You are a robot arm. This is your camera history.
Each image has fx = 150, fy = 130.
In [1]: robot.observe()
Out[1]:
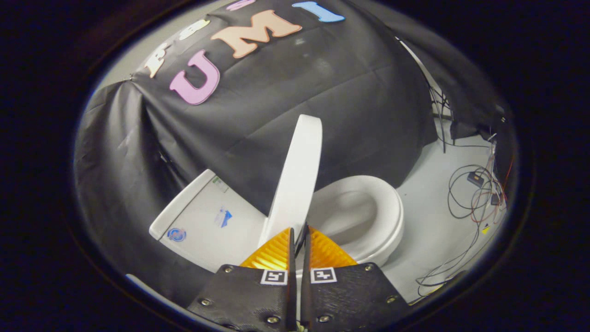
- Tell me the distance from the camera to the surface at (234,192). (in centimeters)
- 51.3 centimeters
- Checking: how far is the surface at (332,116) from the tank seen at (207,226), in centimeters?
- 64.8 centimeters
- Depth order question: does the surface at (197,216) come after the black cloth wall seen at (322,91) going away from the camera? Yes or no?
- No
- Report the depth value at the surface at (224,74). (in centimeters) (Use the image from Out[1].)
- 51.0 centimeters
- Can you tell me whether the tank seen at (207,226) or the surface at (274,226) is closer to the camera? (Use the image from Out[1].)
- The surface at (274,226)
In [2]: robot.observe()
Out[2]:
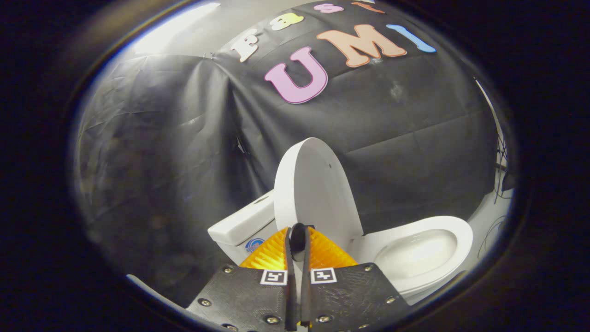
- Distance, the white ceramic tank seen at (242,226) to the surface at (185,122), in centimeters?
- 67.8 centimeters
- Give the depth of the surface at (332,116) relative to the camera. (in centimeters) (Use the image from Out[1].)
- 59.4 centimeters
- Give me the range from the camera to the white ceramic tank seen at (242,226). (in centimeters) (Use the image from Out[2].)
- 23.6 centimeters
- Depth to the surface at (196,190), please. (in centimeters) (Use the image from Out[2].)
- 51.1 centimeters
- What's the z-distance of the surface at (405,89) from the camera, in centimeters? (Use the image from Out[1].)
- 47.2 centimeters
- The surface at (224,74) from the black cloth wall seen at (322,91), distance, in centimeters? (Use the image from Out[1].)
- 47.9 centimeters
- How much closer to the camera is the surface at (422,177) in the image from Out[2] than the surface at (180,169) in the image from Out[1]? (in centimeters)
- 15.7 centimeters
